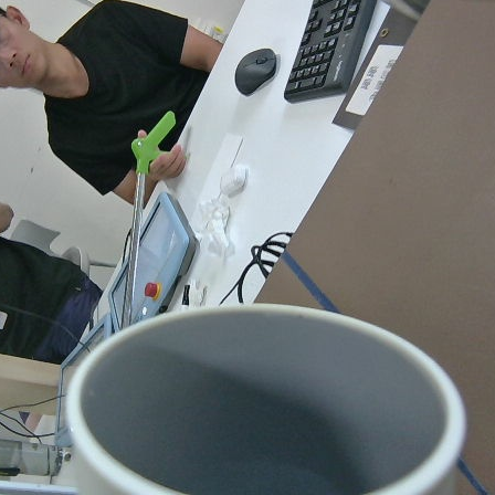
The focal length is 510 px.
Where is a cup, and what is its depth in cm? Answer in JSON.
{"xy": [260, 398], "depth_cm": 15.4}
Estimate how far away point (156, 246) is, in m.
1.040
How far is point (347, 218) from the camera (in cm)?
47.9
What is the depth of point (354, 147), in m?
0.501
